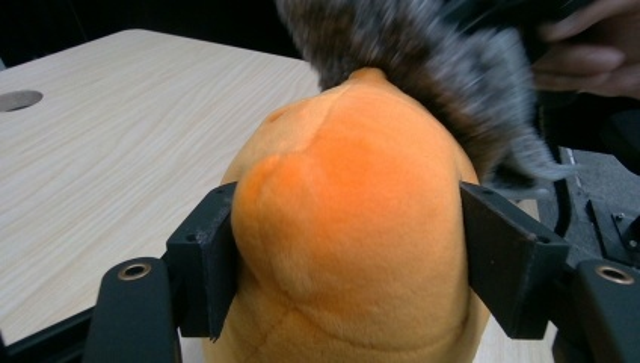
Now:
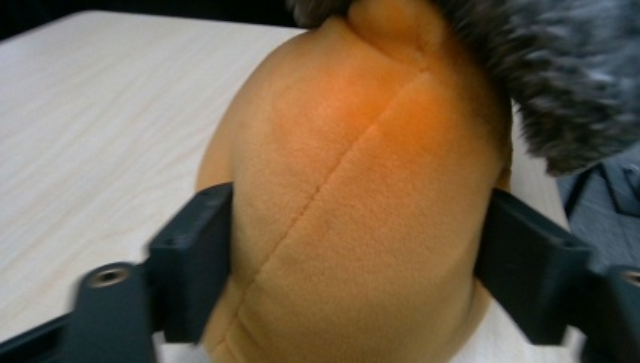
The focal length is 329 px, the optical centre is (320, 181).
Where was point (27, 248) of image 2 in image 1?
[98, 239]
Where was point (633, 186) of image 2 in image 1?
[620, 233]
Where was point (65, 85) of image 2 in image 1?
[118, 97]
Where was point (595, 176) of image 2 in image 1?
[584, 219]
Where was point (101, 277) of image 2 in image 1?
on the gripper
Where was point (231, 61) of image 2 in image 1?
[265, 89]
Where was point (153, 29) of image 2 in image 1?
[193, 52]
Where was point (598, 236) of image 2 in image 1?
hidden
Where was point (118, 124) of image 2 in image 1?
[167, 138]
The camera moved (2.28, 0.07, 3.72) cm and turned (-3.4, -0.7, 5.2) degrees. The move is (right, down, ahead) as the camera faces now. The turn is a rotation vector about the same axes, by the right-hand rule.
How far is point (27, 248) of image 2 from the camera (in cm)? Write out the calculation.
Same point in image 1: (98, 239)
Lens distortion: small
Corrected for the turn = (98, 239) rotated by (3.4, 0.7, -5.2) degrees = (111, 238)
Shift in x = 111 − 27 = 84 px
Pixels from centre = 111 − 320 = -209 px
Depth = (focal length × move right − pixels from centre × move ahead) ÷ shift = (329 × 2.28 − (-209) × 3.72) ÷ 84 = (750.12 − (-777.48)) ÷ 84 = 1527.6 ÷ 84 = 18.2 cm
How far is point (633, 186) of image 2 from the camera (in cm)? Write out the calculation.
Same point in image 1: (620, 233)
Lens distortion: small
Corrected for the turn = (620, 233) rotated by (3.4, 0.7, -5.2) degrees = (628, 186)
Shift in x = 628 − 633 = -5 px, too small to triangulate
Estimated depth ≈ 107.8 cm
